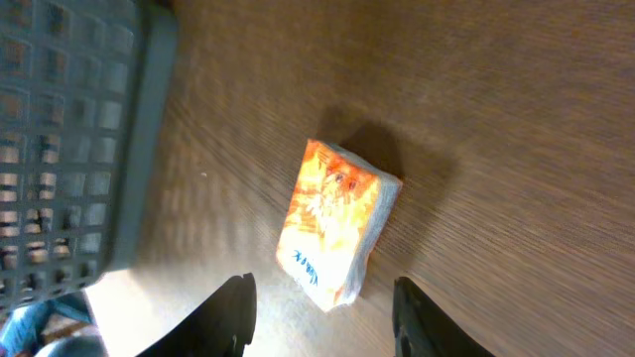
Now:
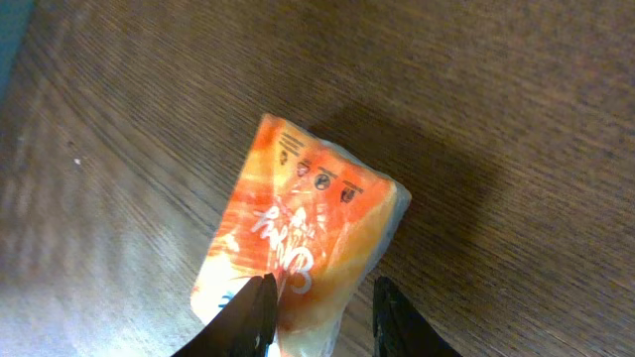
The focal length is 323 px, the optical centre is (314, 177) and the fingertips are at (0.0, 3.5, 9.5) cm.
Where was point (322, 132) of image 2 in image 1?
[348, 144]
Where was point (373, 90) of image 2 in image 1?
[378, 114]
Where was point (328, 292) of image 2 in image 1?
[347, 242]
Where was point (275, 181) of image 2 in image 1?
[316, 180]
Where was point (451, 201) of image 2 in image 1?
[428, 185]
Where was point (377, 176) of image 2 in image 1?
[369, 173]
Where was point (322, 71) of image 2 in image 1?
[347, 103]
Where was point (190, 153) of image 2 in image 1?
[271, 163]
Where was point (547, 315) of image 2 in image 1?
[489, 255]
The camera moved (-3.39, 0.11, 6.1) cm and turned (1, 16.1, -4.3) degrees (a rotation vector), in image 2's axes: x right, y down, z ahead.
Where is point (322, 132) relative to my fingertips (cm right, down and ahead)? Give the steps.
Match in image 1: (348, 144)
Lens distortion: small
Without the rotation = (348, 144) rotated by (-1, -16.1, 4.3) degrees = (259, 149)
Disparity in x = 259 − 322 = -63 px
Pixels from centre = 259 − 314 = -55 px
Depth = (focal length × move right − pixels from centre × move ahead) ÷ disparity = (323 × (-3.39) − (-55) × 6.1) ÷ (-63) = (-1094.97 − (-335.5)) ÷ (-63) = -759.47 ÷ (-63) = 12.1 cm
Right of the camera = (x − centre x) × depth ÷ focal length = (322 − 314) × 12.1 ÷ 323 = 0.3 cm
Down from the camera = (y − centre y) × depth ÷ focal length = (132 − 177) × 12.1 ÷ 323 = -1.7 cm
Offset = (right, down, depth) − fingertips = (0.3, -1.7, 12.1) − (0.0, 3.5, 9.5) = (0.3, -5.2, 2.6) cm
Between the fingers? no
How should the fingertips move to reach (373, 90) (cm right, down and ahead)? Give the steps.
Match in image 1: (378, 114)
Lens distortion: small
Without the rotation = (378, 114) rotated by (-1, -16.1, 4.3) degrees = (291, 122)
Disparity in x = 291 − 373 = -82 px
Pixels from centre = 291 − 314 = -23 px
Depth = (focal length × move right − pixels from centre × move ahead) ÷ disparity = (323 × (-3.39) − (-23) × 6.1) ÷ (-82) = (-1094.97 − (-140.3)) ÷ (-82) = -954.67 ÷ (-82) = 11.6 cm
Right of the camera = (x − centre x) × depth ÷ focal length = (373 − 314) × 11.6 ÷ 323 = 2.1 cm
Down from the camera = (y − centre y) × depth ÷ focal length = (90 − 177) × 11.6 ÷ 323 = -3.1 cm
Offset = (right, down, depth) − fingertips = (2.1, -3.1, 11.6) − (0.0, 3.5, 9.5) = (2.1, -6.6, 2.1) cm
Between the fingers? no
